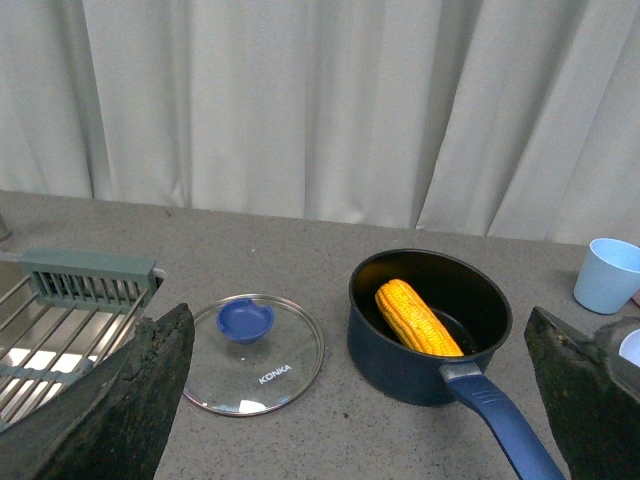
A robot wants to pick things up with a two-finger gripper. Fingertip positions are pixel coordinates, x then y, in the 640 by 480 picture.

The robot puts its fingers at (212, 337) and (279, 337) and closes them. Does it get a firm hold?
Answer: Yes

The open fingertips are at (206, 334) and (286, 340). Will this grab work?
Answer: Yes

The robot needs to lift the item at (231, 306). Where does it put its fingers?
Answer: [[208, 342], [283, 334]]

